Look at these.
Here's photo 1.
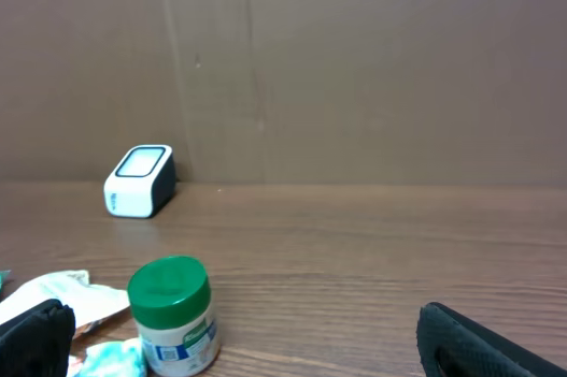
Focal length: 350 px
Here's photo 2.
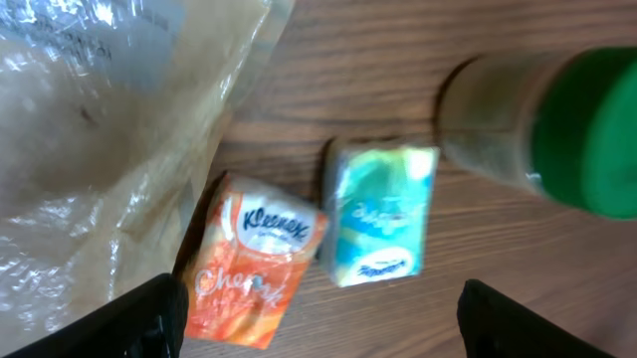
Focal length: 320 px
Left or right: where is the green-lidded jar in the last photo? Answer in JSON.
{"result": "right"}
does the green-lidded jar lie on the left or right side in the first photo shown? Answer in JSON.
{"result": "left"}
